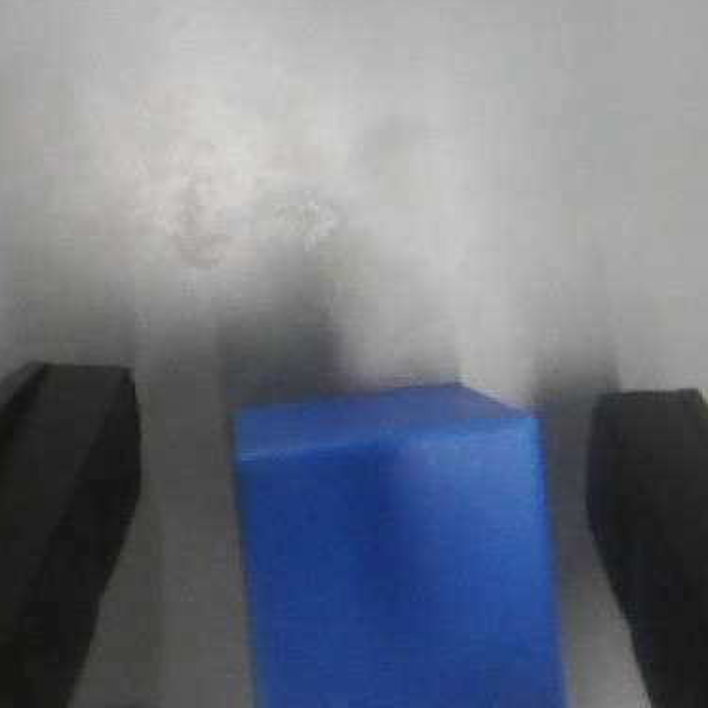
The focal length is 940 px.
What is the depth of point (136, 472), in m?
0.122
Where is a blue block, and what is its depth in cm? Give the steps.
Pixel: (402, 600)
Opposite edges: (245, 576), (548, 549)
Span in pixels = sqrt((548 - 245)^2 + (576 - 549)^2) = 304 px
True span: about 3.6 cm
Depth = focal length * true span / span in pixels = 940 * 3.6 / 304 = 11.1 cm
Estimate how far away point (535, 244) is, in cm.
15.2
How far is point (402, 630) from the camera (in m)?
0.108
